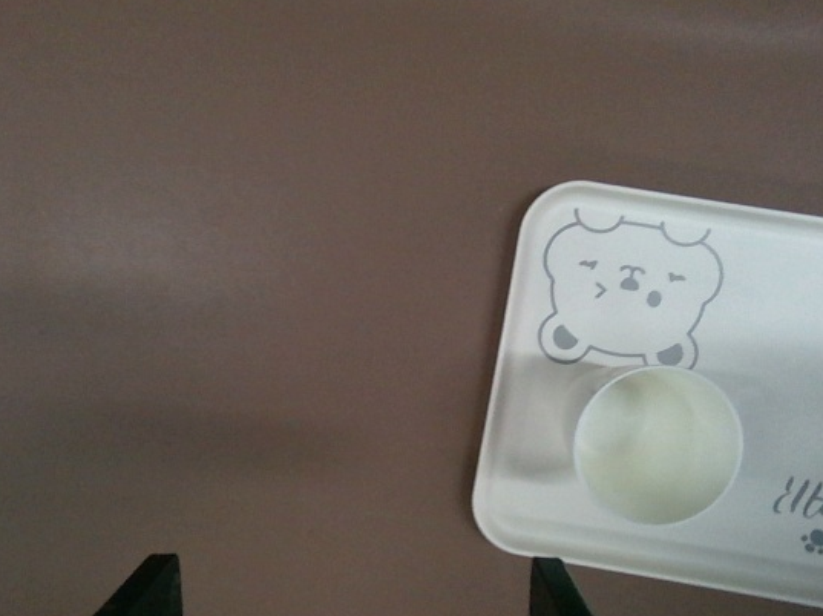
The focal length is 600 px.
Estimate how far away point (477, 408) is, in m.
0.361
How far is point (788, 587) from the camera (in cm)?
35.6
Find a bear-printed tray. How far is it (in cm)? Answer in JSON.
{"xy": [757, 299], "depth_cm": 34.2}
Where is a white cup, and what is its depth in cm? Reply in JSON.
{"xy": [655, 432], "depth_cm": 35.3}
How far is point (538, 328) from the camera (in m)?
0.351
